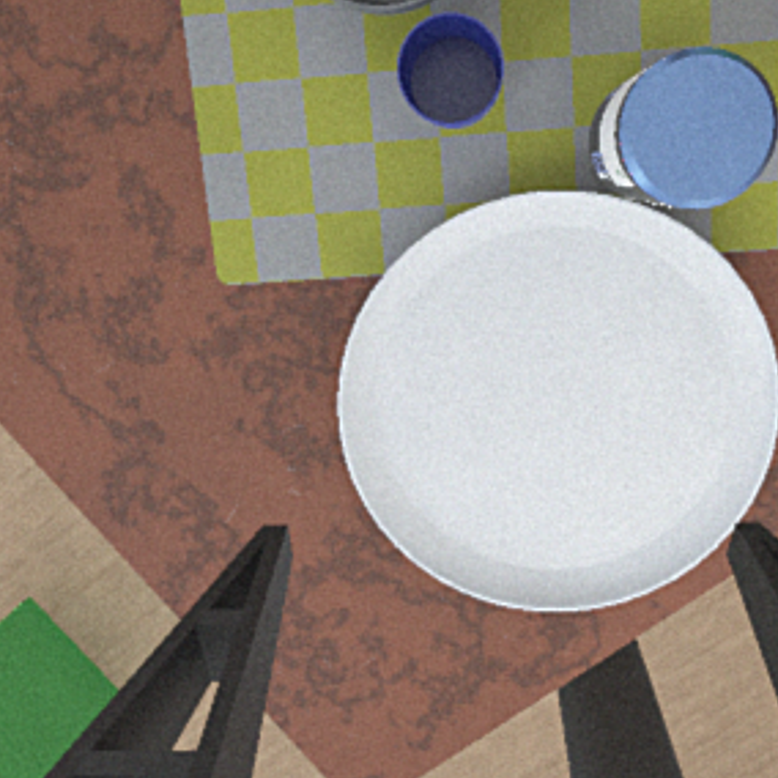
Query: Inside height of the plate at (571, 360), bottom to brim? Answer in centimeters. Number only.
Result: 1.5
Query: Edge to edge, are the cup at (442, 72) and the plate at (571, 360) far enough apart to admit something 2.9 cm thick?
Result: yes
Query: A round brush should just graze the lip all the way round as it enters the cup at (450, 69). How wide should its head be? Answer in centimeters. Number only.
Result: 5.5
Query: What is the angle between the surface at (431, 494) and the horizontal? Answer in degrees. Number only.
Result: 0
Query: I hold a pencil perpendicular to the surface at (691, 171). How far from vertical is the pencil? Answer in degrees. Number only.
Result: 0
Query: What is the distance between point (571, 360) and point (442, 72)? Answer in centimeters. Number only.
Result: 19.7
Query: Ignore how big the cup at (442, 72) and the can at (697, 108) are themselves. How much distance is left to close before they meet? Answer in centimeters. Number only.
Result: 5.8
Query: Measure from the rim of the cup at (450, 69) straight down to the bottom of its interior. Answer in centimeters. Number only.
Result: 5.4
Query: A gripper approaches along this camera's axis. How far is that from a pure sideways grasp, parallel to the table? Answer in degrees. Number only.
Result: 72
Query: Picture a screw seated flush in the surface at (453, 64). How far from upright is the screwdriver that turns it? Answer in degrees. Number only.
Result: 0
